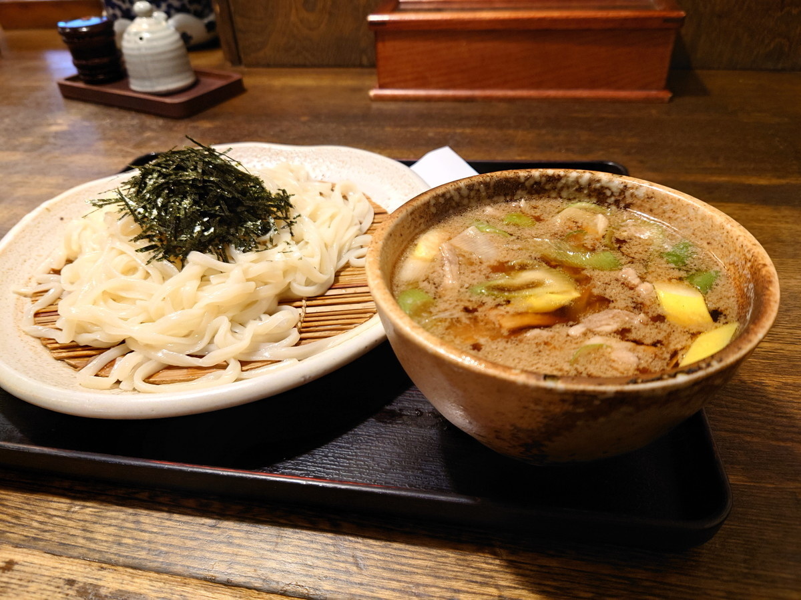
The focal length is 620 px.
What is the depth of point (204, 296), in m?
0.374
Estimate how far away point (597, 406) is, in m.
0.199
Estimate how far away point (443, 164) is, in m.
0.471
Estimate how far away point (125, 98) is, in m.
0.700
